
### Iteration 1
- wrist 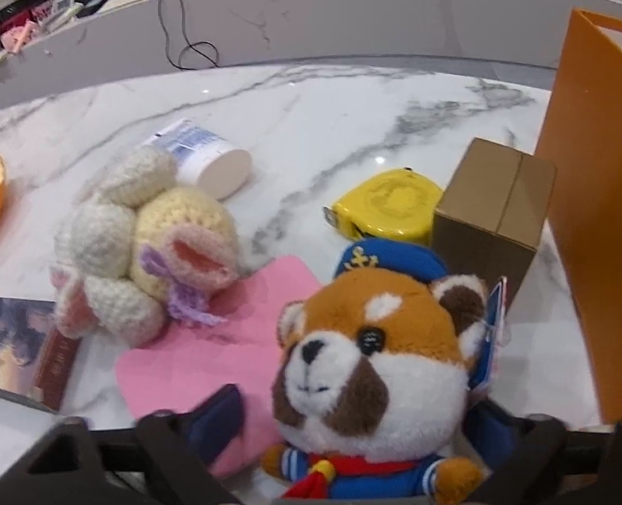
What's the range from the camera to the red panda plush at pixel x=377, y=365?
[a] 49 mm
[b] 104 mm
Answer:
[b] 104 mm
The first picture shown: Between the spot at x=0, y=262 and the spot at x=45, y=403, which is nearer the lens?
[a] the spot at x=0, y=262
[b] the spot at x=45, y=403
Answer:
[b] the spot at x=45, y=403
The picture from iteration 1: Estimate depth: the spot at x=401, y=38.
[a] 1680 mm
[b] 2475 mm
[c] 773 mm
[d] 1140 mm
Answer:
[d] 1140 mm

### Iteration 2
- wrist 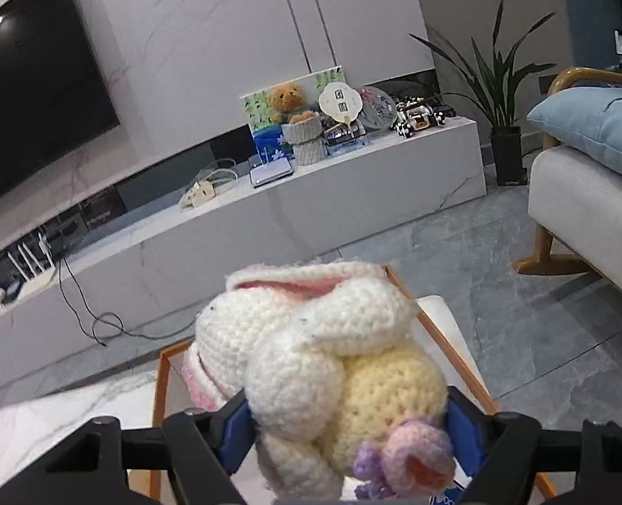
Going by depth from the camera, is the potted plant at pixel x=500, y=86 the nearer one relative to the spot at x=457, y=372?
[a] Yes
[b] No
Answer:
[b] No
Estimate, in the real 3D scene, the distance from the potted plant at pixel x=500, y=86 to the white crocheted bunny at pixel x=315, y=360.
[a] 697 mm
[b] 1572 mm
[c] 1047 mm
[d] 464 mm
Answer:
[b] 1572 mm
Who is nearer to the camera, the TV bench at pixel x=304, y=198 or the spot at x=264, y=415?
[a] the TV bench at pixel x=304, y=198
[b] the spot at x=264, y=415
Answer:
[b] the spot at x=264, y=415
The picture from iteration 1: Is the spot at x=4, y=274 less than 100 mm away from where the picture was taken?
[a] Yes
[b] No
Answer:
[b] No
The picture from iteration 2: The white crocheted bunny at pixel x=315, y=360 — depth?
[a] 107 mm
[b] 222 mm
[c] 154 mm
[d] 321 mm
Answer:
[a] 107 mm
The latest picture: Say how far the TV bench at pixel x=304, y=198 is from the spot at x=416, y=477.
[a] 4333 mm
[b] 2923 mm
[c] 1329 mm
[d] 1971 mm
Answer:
[c] 1329 mm
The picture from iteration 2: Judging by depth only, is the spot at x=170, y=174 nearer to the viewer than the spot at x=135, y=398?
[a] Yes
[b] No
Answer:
[b] No
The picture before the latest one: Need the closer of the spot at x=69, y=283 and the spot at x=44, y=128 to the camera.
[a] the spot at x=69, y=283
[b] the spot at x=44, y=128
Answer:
[a] the spot at x=69, y=283
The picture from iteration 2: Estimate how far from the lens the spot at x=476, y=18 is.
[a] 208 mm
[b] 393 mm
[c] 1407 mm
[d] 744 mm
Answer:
[c] 1407 mm
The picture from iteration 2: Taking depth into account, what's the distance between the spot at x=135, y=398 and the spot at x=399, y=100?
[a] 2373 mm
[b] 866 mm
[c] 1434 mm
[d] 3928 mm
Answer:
[c] 1434 mm
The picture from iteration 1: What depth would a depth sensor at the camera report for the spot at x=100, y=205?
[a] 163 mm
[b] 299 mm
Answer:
[a] 163 mm
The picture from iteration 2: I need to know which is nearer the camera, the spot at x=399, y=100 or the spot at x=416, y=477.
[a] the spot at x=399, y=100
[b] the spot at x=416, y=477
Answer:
[b] the spot at x=416, y=477
